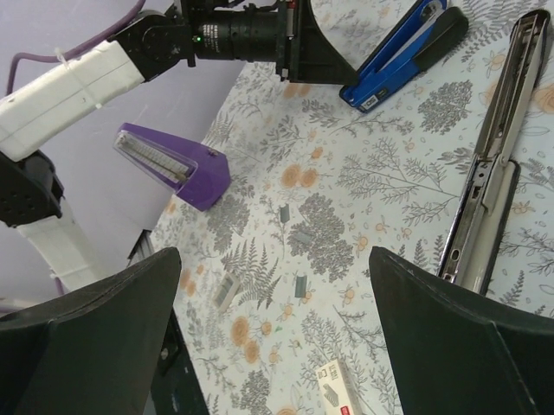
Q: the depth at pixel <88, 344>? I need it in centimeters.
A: 7.8 cm
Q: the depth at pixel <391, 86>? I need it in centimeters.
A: 40.6 cm
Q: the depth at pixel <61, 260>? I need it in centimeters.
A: 48.9 cm
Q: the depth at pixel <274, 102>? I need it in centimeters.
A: 62.6 cm
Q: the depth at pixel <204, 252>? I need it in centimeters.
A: 63.0 cm
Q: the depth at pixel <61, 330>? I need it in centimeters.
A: 6.8 cm
